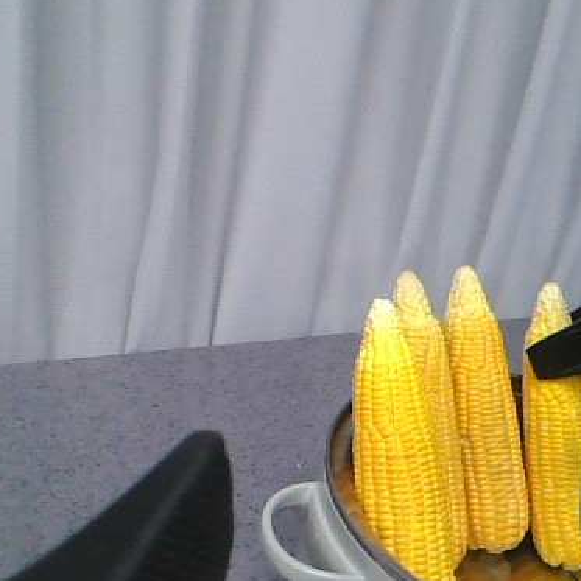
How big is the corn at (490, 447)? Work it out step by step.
Physical size ~ 18.1 cm
Endpoints: (469, 266), (502, 551)
Size in pixels = sqrt((502 - 469)**2 + (551 - 266)**2) = 287 px
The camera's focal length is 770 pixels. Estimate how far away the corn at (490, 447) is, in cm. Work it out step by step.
Depth = focal length * physical size / size in pixels = 770 * 18.1 / 287 = 48.6 cm
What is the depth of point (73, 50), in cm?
59.2
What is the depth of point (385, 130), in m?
0.77
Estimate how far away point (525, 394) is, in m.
0.50
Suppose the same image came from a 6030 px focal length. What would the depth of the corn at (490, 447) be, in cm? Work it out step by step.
Depth = focal length * physical size / size in pixels = 6030 * 18.1 / 287 = 380.3 cm
